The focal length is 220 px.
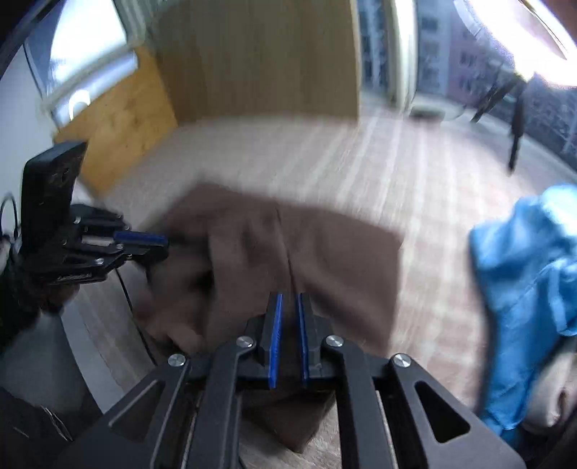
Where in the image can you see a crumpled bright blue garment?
(526, 281)

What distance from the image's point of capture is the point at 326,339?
75 millimetres

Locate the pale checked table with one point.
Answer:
(415, 180)

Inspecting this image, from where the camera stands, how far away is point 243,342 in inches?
2.87

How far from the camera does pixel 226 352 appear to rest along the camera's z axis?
67 mm

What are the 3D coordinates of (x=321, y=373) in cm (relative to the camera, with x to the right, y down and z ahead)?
(1.0, 4.3, 6.3)

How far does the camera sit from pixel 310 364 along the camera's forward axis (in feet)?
0.219

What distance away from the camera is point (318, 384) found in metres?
0.063

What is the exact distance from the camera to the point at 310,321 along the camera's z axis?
3.52 inches

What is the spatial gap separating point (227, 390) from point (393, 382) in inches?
2.03

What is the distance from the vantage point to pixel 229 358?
6.4 cm

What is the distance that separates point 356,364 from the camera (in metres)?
0.061

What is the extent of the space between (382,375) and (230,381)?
0.159 feet

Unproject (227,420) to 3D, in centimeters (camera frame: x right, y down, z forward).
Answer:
(-1.6, 4.6, 4.1)
